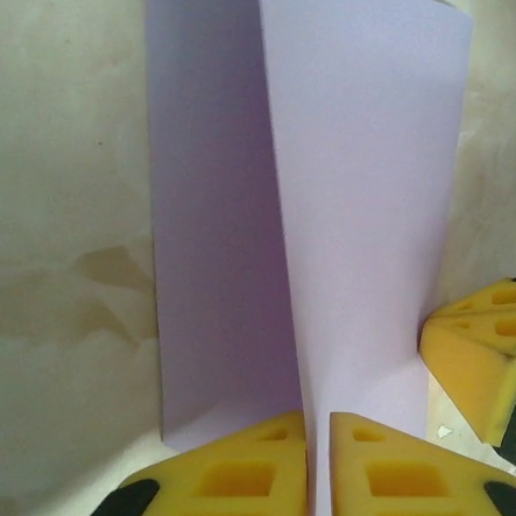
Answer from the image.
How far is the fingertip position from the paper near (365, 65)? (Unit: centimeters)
about 9.0 centimeters
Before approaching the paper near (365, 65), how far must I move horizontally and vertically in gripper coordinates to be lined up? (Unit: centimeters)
1.1 centimeters to the right, then 6.7 centimeters up
